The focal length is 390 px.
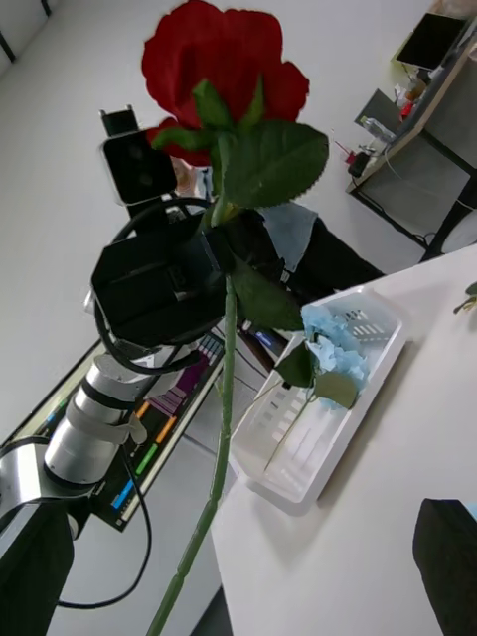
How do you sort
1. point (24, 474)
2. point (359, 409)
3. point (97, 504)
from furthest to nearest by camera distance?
point (97, 504)
point (359, 409)
point (24, 474)

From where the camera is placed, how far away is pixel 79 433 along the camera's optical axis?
40.7 centimetres

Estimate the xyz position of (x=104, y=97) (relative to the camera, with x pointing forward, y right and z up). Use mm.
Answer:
(2416, -802, 1384)

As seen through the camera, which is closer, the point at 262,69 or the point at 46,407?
the point at 262,69

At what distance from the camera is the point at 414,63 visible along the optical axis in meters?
2.117

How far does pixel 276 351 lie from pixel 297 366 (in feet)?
1.663

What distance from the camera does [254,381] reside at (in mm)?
2413

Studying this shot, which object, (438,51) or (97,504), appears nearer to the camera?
(97,504)

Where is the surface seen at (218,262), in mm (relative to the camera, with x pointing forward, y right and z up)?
(180, -7, 26)

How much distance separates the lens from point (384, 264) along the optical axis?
8.506ft

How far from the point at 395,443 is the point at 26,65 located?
296.3 cm

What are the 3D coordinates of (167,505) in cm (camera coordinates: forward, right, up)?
(230.6, -39.1, -110.4)

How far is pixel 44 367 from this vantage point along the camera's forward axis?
7.748 feet

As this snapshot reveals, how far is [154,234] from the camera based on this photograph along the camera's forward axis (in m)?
0.232

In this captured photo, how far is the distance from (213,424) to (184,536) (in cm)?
67.7

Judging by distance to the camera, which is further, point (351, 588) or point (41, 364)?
point (41, 364)

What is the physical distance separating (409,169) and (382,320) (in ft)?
7.668

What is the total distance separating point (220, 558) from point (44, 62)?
2876 millimetres

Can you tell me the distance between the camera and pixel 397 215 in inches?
101.30

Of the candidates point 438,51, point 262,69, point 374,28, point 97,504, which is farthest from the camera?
point 374,28

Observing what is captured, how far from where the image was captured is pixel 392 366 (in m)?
0.601

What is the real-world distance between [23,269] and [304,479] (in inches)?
89.20

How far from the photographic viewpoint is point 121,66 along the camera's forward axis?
2.434 metres
